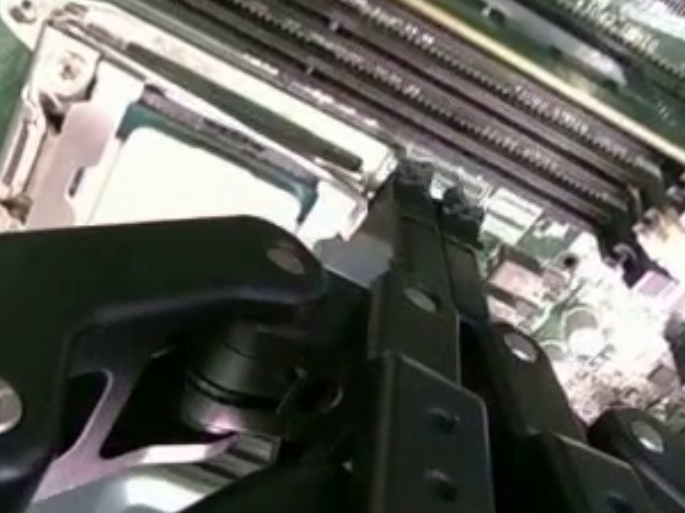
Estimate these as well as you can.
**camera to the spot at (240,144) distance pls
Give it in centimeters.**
18.8 centimeters

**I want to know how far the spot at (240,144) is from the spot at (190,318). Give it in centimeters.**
9.4 centimeters

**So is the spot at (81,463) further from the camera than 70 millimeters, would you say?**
Yes

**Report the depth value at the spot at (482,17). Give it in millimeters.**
145 millimeters

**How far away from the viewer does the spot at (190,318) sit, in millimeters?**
99 millimeters

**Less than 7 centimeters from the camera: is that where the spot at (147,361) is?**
No

